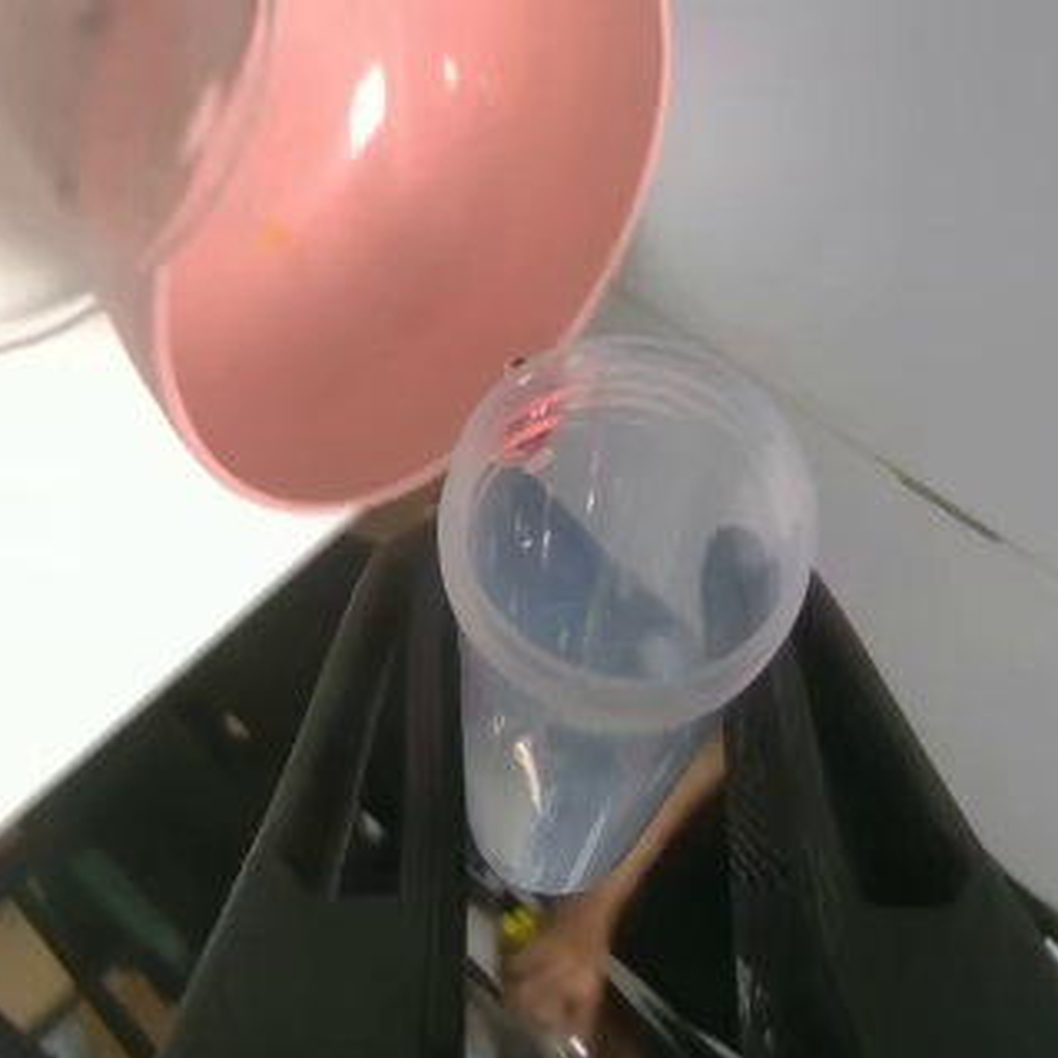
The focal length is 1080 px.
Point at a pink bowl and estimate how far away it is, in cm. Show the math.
Position in the image: (396, 260)
Edges: (254, 140), (585, 317)
Span in the image = √((585 - 254)² + (317 - 140)²) = 375 px
True span ≈ 9.8 cm
Distance from the camera = focal length · true span / span in the image = 1080 · 9.8 / 375 = 28.2 cm
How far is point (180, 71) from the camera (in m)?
0.18
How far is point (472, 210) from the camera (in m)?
0.30
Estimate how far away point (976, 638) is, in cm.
45.9
